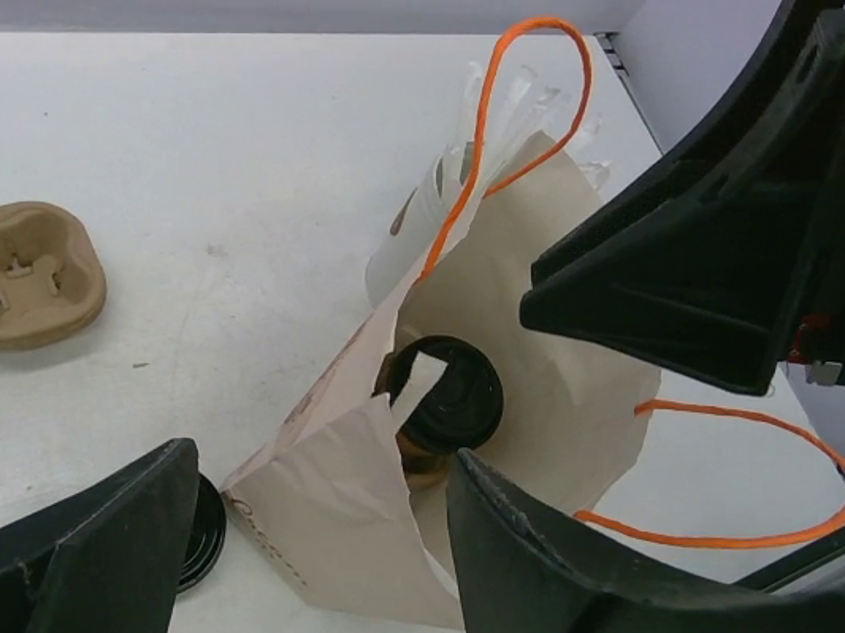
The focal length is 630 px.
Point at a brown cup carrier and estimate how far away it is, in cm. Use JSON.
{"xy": [11, 276], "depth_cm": 47.9}
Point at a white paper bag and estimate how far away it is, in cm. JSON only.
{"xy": [324, 502], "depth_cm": 32.0}
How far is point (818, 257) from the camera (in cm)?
16.2
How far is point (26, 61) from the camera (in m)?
0.574
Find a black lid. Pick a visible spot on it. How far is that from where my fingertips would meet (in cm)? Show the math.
Where the fingertips would meet: pixel (319, 458), depth ≈ 14.9 cm
Black lid: pixel (205, 546), depth ≈ 43.8 cm
Ahead = object depth − fingertip depth = 43.8 − 14.9 = 28.9 cm
Right of the fingertips ≈ -9.0 cm
Down from the fingertips ≈ 9.5 cm
Total distance = √(ahead² + right² + down²) = √(28.9² + (-9.0)² + 9.5²) = 31.7 cm
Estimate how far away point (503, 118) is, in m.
0.484
